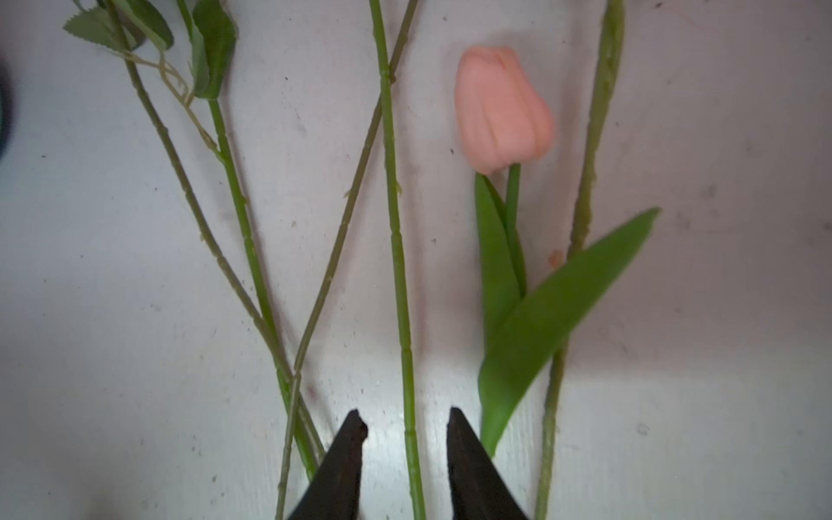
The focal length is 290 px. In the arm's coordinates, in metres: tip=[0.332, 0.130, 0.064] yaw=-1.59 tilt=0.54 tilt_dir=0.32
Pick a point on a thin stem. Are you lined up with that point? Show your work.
Thin stem: at (411, 443)
Where the gripper would land: (423, 372)
Gap right in the picture ≈ -0.006 m
Gap up in the picture ≈ -0.033 m
Picture right, in the arm's axes = (cos(yaw), sin(yaw)) = (cos(-1.59), sin(-1.59)) = (-0.019, -1.000)
Picture up, in the arm's axes = (-sin(yaw), cos(yaw)) = (1.000, -0.019)
Move = gap right × picture right + gap up × picture up = -0.006 × (-0.019, -1.000) + (-0.033) × (1.000, -0.019) = (-0.033, 0.007) m
New position = tip + move = (0.332, 0.130) + (-0.033, 0.007) = (0.299, 0.137) m
Distance to move = √((-0.033)² + 0.007²) = 0.034 m
Lined up (within 0.02 m)? 0.034 ≥ 0.02, so no
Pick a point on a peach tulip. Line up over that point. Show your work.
Peach tulip: at (504, 116)
Where the gripper would land: (423, 372)
Gap right in the picture ≈ 0.034 m
Gap up in the picture ≈ 0.103 m
Picture right, in the arm's axes = (cos(yaw), sin(yaw)) = (cos(-1.59), sin(-1.59)) = (-0.019, -1.000)
Picture up, in the arm's axes = (-sin(yaw), cos(yaw)) = (1.000, -0.019)
Move = gap right × picture right + gap up × picture up = 0.034 × (-0.019, -1.000) + 0.103 × (1.000, -0.019) = (0.102, -0.036) m
New position = tip + move = (0.332, 0.130) + (0.102, -0.036) = (0.434, 0.094) m
Distance to move = √(0.102² + (-0.036)²) = 0.108 m
Already lined up (within 0.02 m)? 0.108 ≥ 0.02, so no
